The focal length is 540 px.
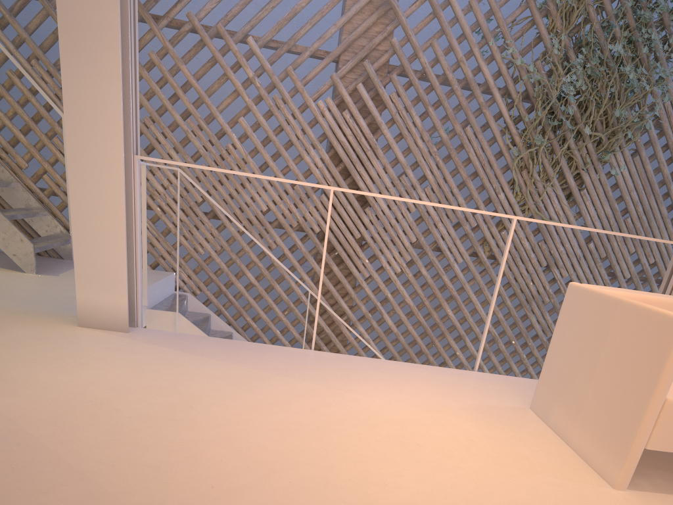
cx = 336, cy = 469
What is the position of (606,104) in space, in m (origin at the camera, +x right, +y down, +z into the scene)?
(1.39, -1.87, 2.78)

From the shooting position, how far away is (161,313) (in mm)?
2433

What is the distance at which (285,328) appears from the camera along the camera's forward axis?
315 cm

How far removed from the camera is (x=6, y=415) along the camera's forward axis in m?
1.02

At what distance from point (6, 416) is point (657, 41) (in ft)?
11.2

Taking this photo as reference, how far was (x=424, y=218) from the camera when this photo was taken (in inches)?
116

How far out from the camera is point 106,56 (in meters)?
1.36

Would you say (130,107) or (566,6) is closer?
(130,107)

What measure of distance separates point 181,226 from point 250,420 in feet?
6.77

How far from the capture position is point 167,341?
1.64 meters

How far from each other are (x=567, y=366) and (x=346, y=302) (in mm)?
2013

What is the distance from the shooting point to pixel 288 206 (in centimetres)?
281

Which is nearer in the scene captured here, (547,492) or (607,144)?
(547,492)

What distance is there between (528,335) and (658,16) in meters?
1.61

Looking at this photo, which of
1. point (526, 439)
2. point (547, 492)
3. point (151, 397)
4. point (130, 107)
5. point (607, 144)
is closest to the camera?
point (547, 492)

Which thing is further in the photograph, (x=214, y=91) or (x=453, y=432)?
(x=214, y=91)

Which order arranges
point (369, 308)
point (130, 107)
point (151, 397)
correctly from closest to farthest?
point (151, 397), point (130, 107), point (369, 308)

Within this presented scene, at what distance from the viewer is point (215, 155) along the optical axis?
2.66 metres

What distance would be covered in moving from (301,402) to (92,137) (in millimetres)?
916

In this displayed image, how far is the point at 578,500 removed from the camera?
104cm

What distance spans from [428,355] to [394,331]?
0.26 meters

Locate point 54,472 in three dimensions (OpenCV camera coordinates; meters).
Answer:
(-0.45, 0.00, 0.86)

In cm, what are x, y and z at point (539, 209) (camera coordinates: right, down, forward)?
(113, -145, 300)
